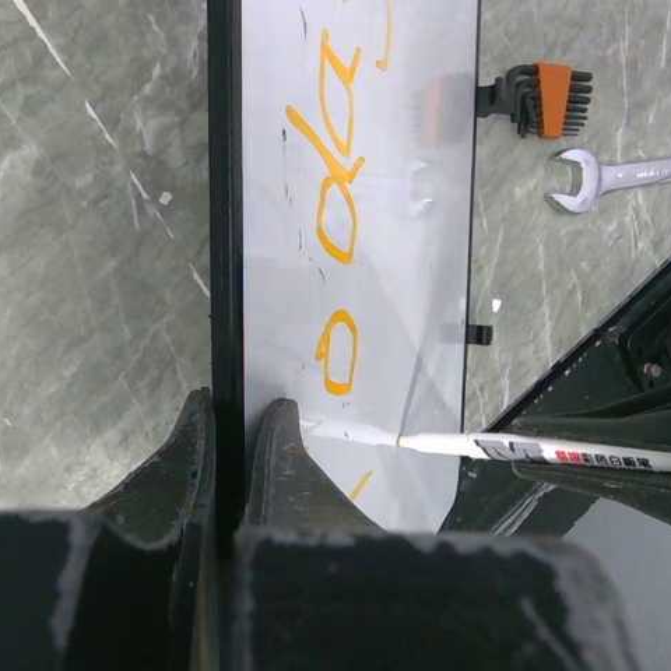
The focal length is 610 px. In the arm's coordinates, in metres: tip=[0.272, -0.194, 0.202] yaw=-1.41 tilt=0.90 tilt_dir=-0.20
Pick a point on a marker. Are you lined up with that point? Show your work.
Marker: pixel (478, 446)
Going straight down, the gripper lands at: (120, 349)
Gap right in the image ≈ 0.113 m
Gap up in the image ≈ -0.029 m
Image right, in the arm's axes = (cos(yaw), sin(yaw)) = (cos(-1.41), sin(-1.41)) = (0.160, -0.987)
Image up, in the arm's axes = (-sin(yaw), cos(yaw)) = (0.987, 0.160)
Move = gap right × image right + gap up × image up = 0.113 × (0.160, -0.987) + (-0.029) × (0.987, 0.160) = (-0.011, -0.116) m
New position = tip + move = (0.272, -0.194) + (-0.011, -0.116) = (0.261, -0.310) m
Distance to move = √((-0.011)² + (-0.116)²) = 0.117 m
Lined up (within 0.02 m)? 0.117 ≥ 0.02, so no
